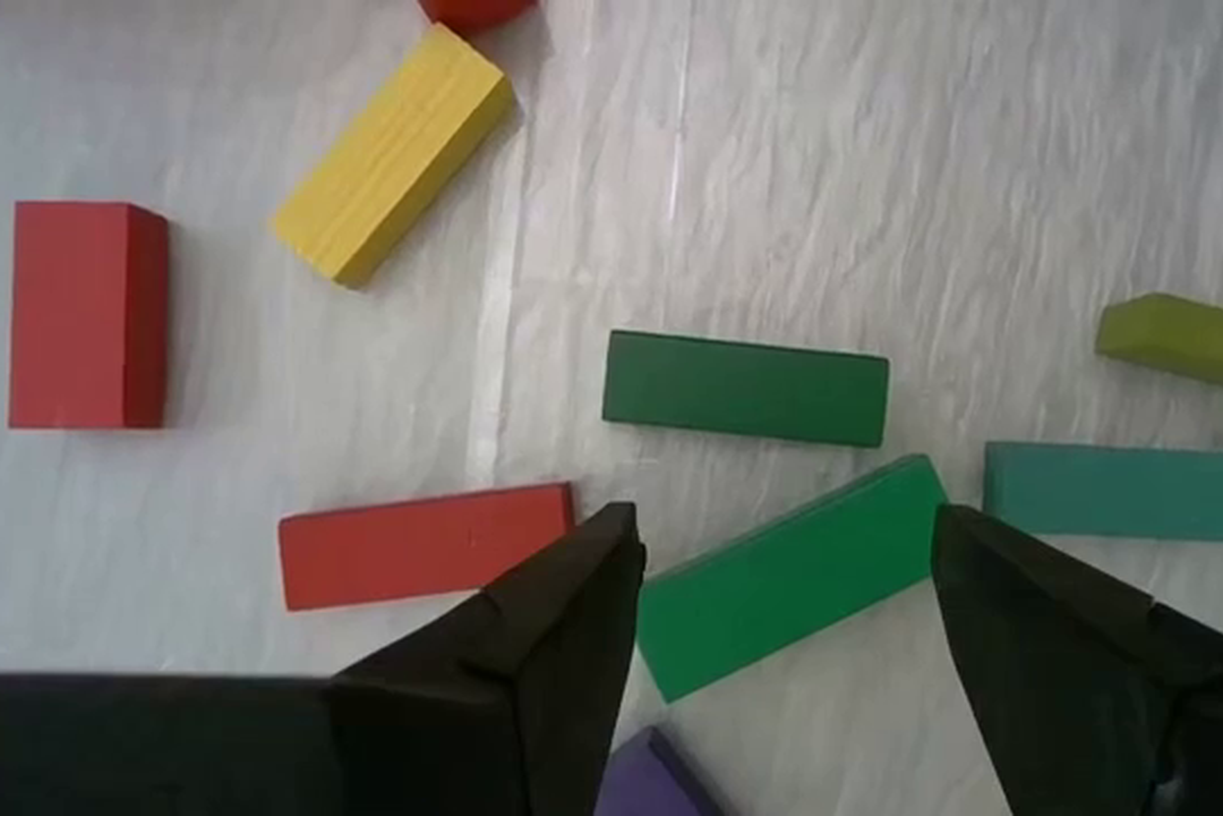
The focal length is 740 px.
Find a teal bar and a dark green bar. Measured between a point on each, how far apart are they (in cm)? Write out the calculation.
Teal bar: at (1124, 493), depth ≈ 19.3 cm
Dark green bar: at (743, 386), depth ≈ 19.4 cm
Offset in the image plane ≈ 10.5 cm
Depth offset = 19.4 - 19.3 = 0.1 cm
Total distance = √(offset in the image plane² + depth offset²) = √(10.5² + 0.1²) = 10.5 cm
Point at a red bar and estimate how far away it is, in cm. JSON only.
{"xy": [426, 545], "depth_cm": 19.1}
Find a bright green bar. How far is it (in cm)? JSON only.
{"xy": [789, 576], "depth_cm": 19.2}
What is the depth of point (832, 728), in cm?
20.7
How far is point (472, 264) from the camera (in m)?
0.21
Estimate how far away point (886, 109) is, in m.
0.21
